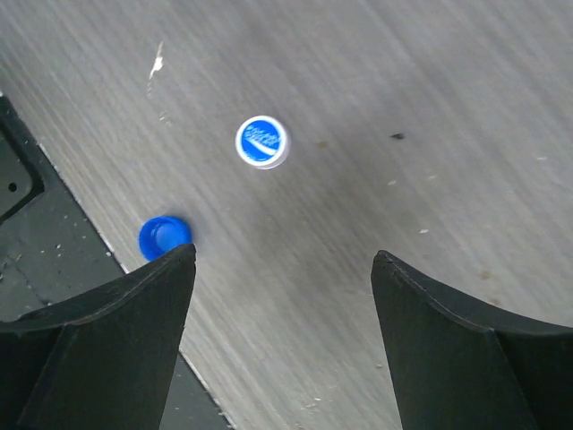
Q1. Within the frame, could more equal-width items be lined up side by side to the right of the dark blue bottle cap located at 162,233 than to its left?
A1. yes

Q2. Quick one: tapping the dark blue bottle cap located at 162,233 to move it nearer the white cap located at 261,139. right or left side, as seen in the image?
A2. left

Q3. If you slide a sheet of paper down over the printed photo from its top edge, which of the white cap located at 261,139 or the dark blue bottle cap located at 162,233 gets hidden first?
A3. the white cap

